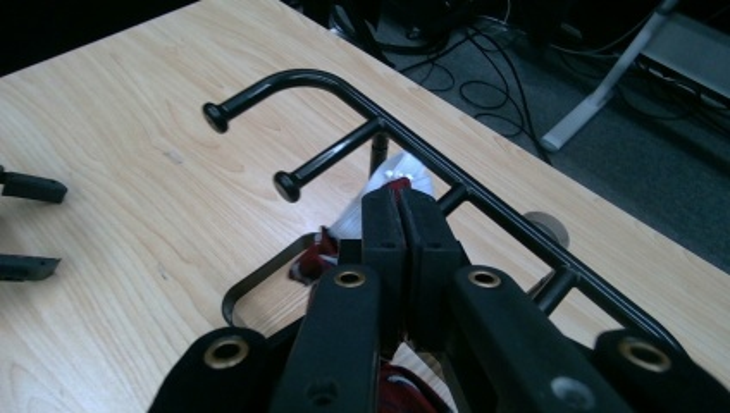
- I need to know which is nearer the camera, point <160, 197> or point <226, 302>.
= point <226, 302>
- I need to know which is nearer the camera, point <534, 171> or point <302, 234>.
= point <302, 234>
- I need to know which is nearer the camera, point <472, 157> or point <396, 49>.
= point <472, 157>
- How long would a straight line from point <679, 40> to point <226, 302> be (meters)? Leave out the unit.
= 1.572
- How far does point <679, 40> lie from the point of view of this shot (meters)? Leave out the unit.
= 1.201
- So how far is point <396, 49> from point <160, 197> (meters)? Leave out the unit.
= 1.422
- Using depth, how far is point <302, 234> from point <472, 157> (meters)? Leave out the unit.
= 0.201
